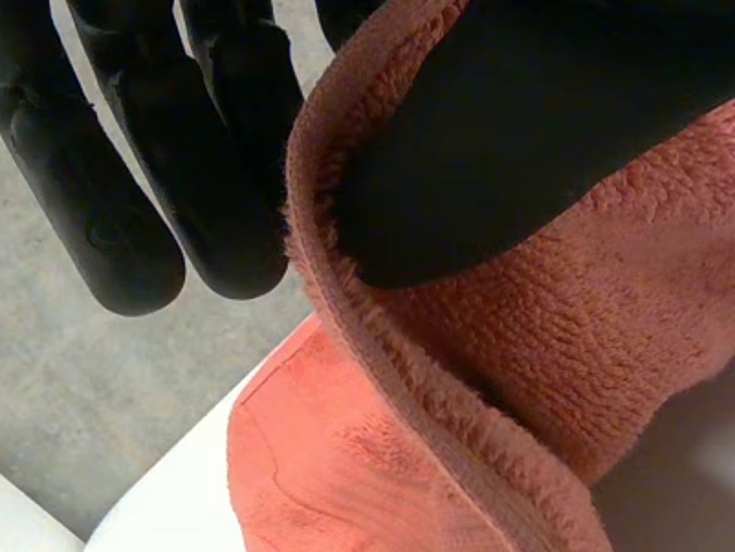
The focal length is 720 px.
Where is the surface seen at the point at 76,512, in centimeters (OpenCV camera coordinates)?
(-25.7, 20.8, 61.0)

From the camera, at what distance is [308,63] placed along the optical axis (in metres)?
0.600

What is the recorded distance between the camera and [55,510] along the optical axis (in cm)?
60.5

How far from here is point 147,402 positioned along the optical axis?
61.1 centimetres

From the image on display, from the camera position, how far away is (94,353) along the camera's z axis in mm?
595

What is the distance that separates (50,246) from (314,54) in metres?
0.269

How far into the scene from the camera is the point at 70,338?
589 mm

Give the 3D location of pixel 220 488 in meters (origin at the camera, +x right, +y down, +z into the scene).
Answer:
(-0.095, 0.138, 0.456)

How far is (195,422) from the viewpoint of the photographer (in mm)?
621

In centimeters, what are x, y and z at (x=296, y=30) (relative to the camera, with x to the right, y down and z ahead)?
(-5.9, -20.1, 59.4)

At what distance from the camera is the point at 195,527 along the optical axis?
17.09 inches

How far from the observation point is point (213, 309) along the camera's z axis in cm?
61.1

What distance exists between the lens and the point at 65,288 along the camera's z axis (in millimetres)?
583
